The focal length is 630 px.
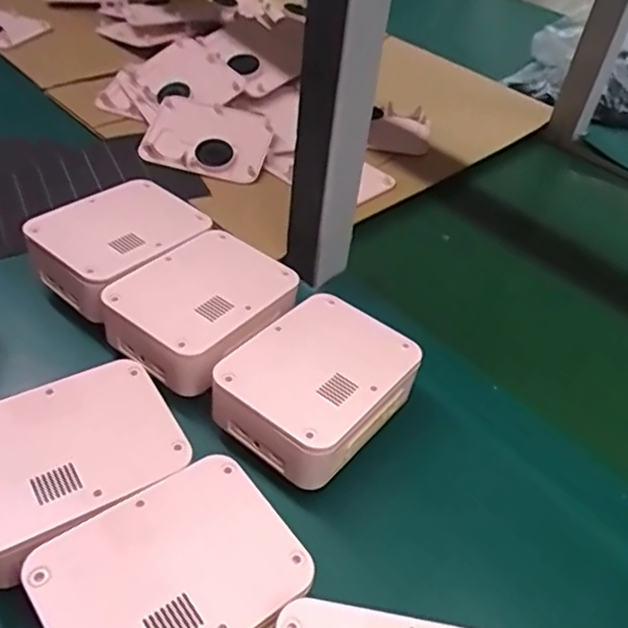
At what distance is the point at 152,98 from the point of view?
69.5cm

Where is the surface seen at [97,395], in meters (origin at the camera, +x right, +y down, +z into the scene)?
(-0.139, 0.053, 0.406)

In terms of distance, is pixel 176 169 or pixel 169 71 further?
pixel 169 71

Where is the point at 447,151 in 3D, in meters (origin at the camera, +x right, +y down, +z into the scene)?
(0.155, -0.188, 0.731)

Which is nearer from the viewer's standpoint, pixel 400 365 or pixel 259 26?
pixel 400 365

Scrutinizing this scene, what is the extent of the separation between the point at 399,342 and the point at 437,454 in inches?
3.22

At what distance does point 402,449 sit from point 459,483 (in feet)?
0.144

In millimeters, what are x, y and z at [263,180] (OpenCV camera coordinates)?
(-52, -138, 650)

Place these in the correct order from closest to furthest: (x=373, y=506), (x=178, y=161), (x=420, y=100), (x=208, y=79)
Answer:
(x=373, y=506) → (x=178, y=161) → (x=208, y=79) → (x=420, y=100)

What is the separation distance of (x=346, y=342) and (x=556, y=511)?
18.1 centimetres

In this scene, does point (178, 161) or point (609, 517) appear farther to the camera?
point (178, 161)

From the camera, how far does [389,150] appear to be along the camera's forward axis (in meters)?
0.709

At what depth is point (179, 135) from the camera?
0.659 meters

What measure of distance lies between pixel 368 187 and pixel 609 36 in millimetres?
324

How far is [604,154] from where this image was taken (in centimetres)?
78.0

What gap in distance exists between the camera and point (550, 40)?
87.2 centimetres

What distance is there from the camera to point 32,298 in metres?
0.517

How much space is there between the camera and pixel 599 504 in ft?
1.405

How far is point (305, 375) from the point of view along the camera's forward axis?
416 mm

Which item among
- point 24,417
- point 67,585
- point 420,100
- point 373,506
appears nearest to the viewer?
point 67,585

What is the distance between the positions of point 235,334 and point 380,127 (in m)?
0.394

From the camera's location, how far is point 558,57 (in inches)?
34.92

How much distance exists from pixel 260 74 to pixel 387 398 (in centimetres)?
46.1
